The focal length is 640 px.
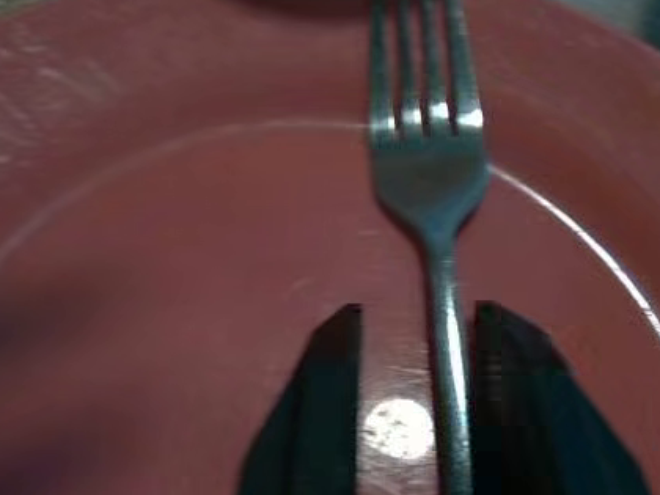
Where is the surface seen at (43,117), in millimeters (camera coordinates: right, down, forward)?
(-53, -24, 119)

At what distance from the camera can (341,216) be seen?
0.120m

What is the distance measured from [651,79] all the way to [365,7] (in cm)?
5.6

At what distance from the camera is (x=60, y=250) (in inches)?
4.46

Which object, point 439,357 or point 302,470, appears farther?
point 439,357

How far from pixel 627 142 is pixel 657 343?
3.6 cm

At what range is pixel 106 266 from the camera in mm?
112

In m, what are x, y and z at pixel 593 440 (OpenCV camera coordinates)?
(0.031, 0.023, 0.073)

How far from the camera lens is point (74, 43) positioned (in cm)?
12.2

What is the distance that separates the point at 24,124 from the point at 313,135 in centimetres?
5.4

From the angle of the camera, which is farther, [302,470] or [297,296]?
[297,296]

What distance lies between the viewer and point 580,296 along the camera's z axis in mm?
115

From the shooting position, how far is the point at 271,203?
0.383 feet

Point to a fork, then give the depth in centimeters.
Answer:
(431, 140), 12.4 centimeters

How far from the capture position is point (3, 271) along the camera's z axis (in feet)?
0.366

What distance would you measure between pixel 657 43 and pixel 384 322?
108mm

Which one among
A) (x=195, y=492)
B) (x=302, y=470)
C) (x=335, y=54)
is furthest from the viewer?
(x=335, y=54)

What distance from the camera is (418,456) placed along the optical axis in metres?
0.092
